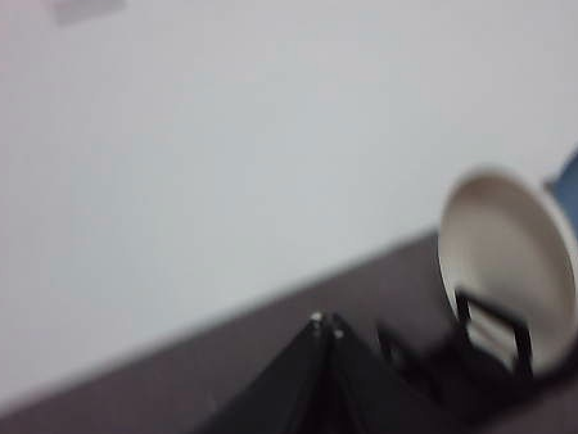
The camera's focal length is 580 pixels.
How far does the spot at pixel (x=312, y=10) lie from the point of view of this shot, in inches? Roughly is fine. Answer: Approx. 31 inches.
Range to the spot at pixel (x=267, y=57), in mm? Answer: Approx. 789 millimeters.
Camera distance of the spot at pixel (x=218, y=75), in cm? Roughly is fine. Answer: Approx. 77 centimeters.
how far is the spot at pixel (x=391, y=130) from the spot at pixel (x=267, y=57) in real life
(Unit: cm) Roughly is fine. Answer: Approx. 22 centimeters.
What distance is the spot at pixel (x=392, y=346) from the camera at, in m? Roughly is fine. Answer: Approx. 0.56 meters.
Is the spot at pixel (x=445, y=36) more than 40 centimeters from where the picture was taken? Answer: Yes.
